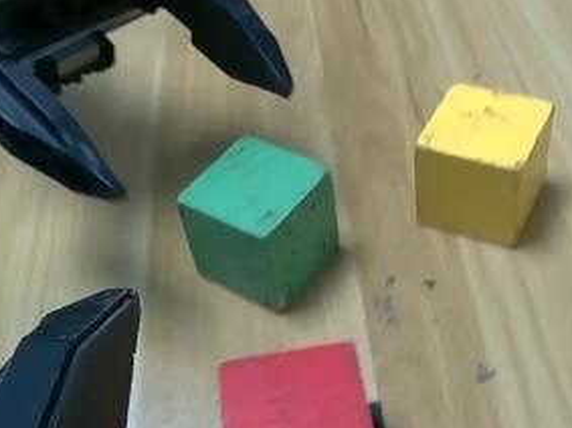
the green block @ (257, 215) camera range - 26 centimeters
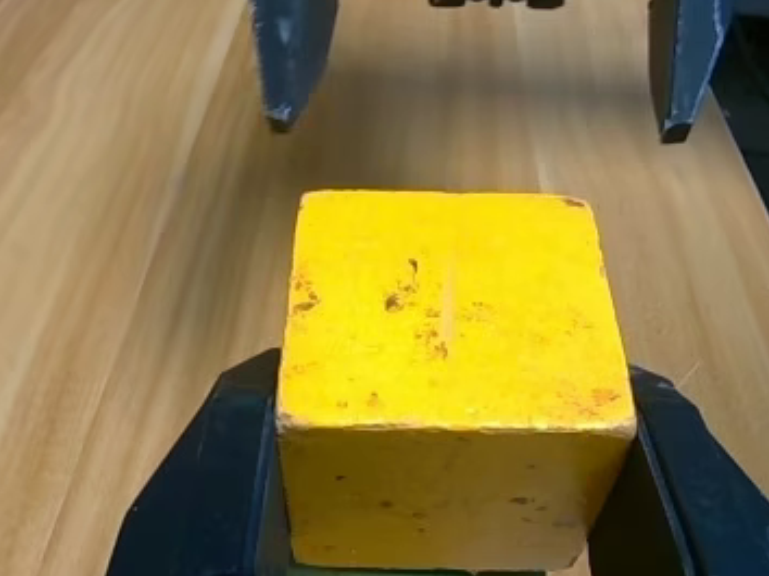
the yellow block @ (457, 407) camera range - 9 centimeters
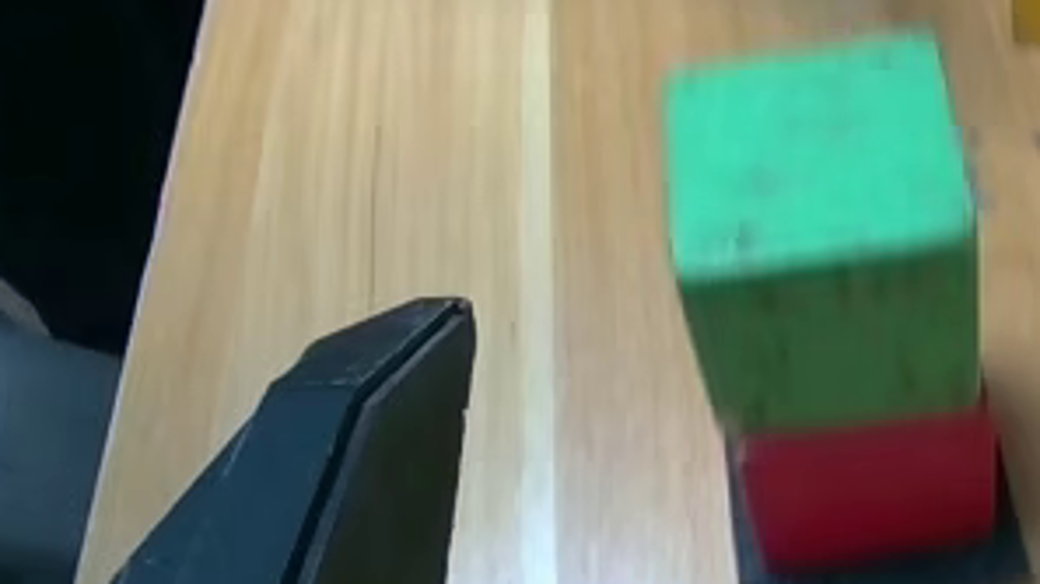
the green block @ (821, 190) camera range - 18 centimeters
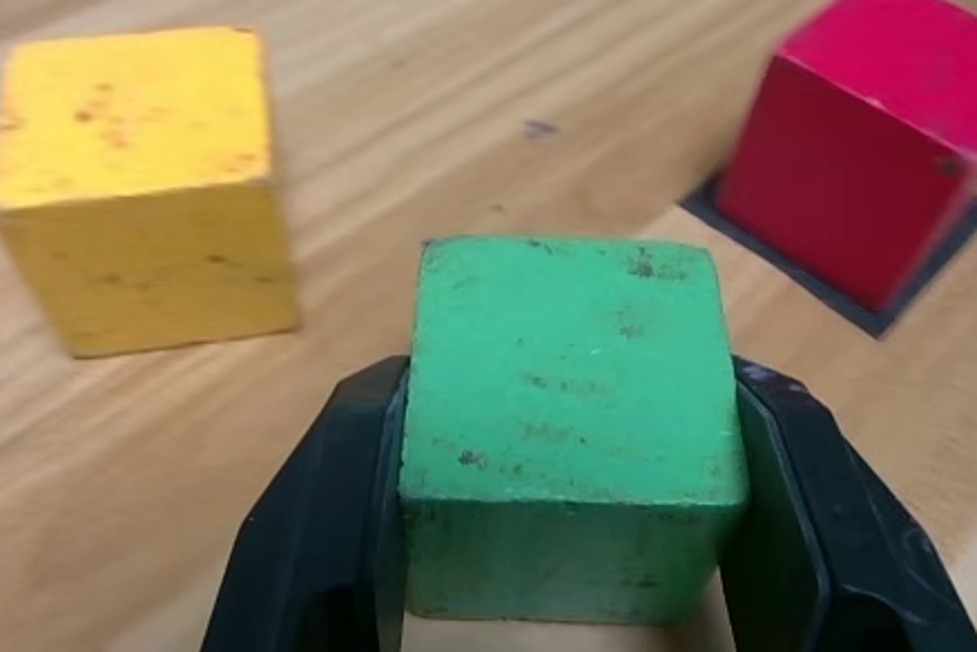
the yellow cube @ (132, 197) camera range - 12 centimeters
